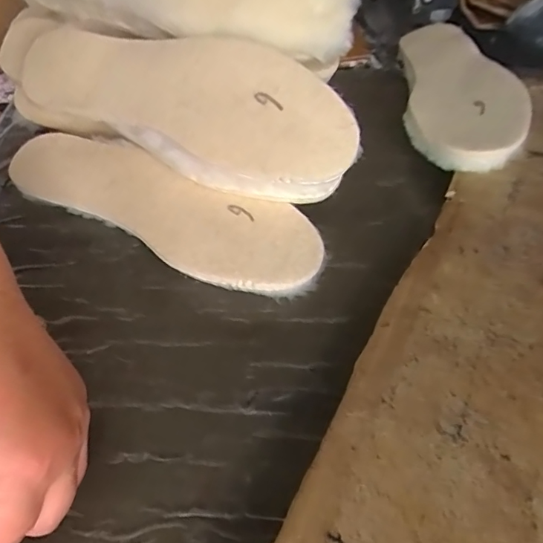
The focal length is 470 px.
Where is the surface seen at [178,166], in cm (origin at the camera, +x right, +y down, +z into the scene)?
(-7.2, -8.1, 36.0)

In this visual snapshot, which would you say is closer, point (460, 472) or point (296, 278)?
point (460, 472)

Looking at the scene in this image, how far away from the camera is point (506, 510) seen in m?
0.19

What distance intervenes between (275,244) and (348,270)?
0.191 ft

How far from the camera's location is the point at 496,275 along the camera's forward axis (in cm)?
28.8

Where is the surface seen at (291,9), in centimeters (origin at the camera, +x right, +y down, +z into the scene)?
(1.5, -20.0, 36.1)

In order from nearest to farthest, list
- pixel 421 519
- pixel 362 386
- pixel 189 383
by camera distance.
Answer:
pixel 421 519 → pixel 362 386 → pixel 189 383

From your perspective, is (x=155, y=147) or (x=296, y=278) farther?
(x=155, y=147)

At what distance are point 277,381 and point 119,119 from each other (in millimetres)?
236

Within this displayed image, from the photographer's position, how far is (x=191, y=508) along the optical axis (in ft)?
0.79

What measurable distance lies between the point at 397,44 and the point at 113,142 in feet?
1.19

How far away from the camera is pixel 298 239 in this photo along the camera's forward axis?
1.103ft

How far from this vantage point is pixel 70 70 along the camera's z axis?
36.8 centimetres

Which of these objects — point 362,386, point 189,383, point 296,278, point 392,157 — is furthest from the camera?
point 392,157

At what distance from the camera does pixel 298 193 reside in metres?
0.35

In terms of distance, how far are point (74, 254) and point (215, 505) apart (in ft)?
0.71

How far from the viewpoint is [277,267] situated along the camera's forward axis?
323 millimetres

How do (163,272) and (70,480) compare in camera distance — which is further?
(163,272)

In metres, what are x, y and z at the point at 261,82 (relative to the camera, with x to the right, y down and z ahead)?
(-0.007, -0.138, 0.343)

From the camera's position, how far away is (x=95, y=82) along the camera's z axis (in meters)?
0.37

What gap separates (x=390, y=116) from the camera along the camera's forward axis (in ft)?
1.50

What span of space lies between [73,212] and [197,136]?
0.404ft
